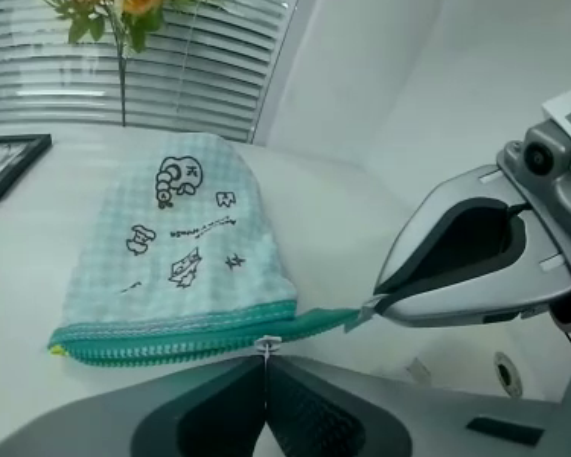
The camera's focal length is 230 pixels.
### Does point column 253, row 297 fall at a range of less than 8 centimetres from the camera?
No

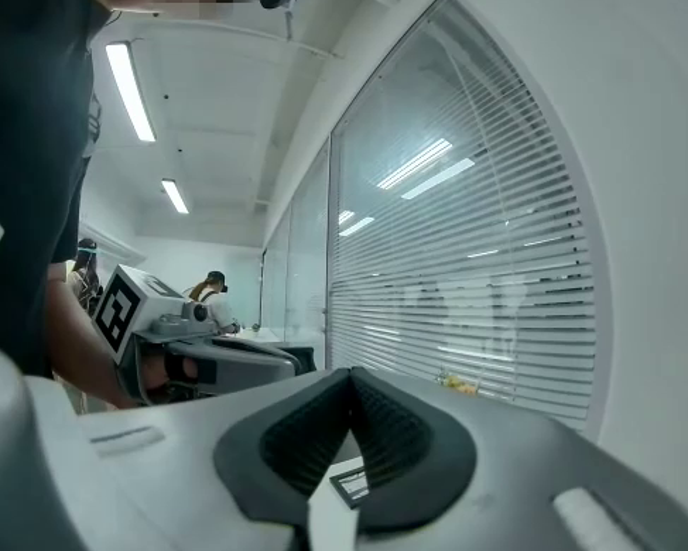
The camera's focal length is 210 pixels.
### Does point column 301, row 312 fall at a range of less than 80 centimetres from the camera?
No

